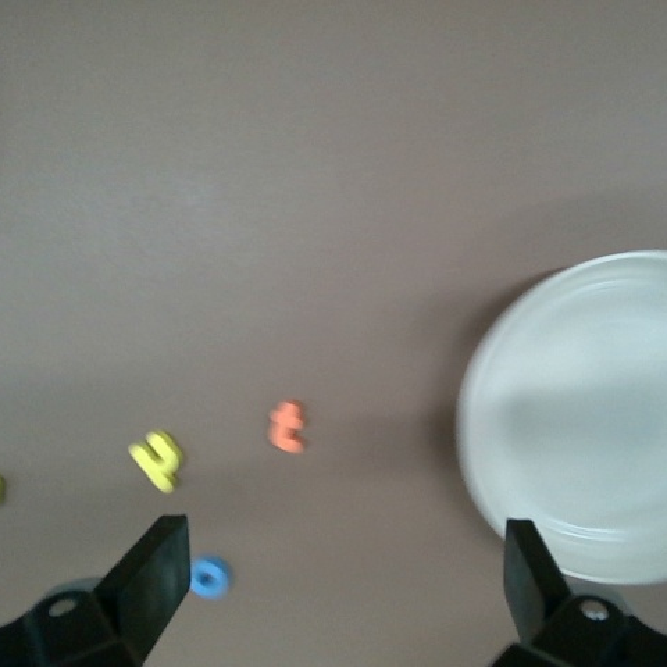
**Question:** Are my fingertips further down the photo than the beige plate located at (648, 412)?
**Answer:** Yes.

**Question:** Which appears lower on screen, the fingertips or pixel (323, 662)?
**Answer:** Pixel (323, 662).

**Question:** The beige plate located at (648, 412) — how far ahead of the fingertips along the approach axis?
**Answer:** 159 mm.

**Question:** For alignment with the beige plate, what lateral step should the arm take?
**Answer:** Right 171 mm.

